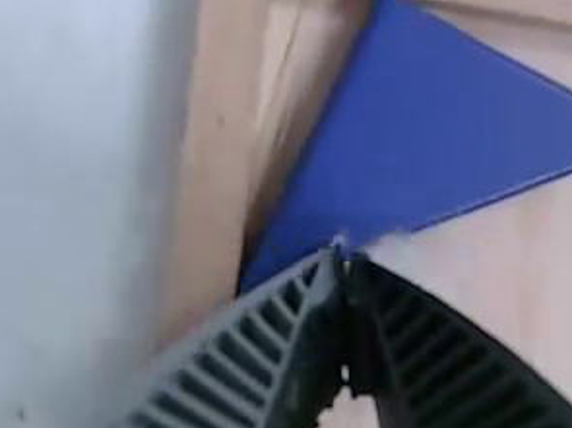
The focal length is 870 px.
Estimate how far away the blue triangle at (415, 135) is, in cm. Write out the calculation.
Real span ≈ 3.3 cm
Edges: (370, 12), (446, 219)
Span in the image = √((446 - 370)² + (219 - 12)²) = 221 px
Distance = focal length · real span / span in the image = 870 · 3.3 / 221 = 13.0 cm
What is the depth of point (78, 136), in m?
0.128
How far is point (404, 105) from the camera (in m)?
0.130
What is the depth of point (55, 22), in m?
0.128
